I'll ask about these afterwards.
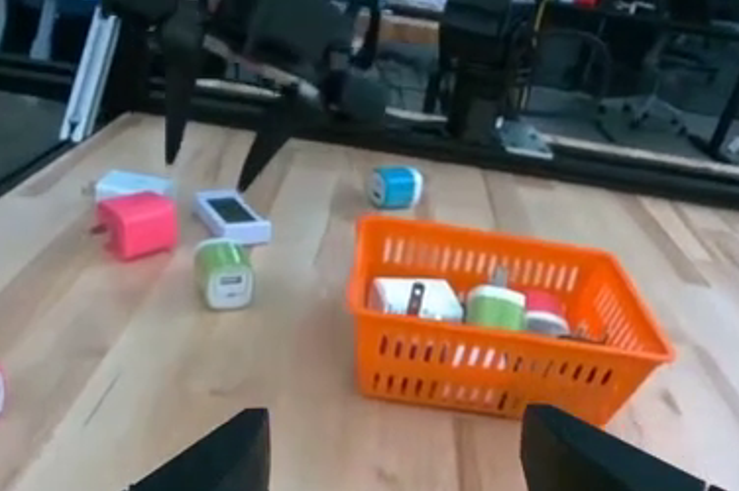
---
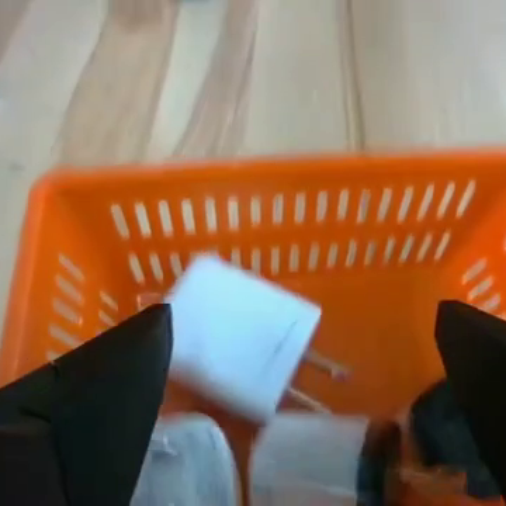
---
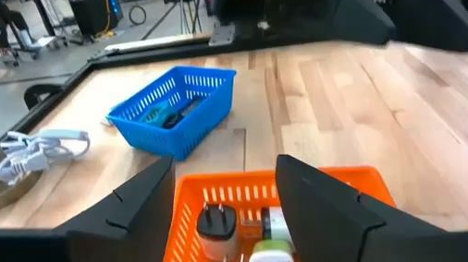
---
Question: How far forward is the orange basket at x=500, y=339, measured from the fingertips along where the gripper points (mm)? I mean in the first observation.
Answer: 177

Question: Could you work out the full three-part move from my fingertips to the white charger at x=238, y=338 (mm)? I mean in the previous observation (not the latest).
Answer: left 21; down 17; forward 23

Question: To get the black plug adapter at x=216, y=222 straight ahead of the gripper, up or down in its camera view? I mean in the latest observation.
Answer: down

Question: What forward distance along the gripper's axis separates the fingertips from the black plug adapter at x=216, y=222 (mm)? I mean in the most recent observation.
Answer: 90

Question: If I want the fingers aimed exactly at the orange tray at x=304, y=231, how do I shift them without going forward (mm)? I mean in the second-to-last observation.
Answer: left 0; up 7

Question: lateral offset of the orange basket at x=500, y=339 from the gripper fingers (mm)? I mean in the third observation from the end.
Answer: right 57

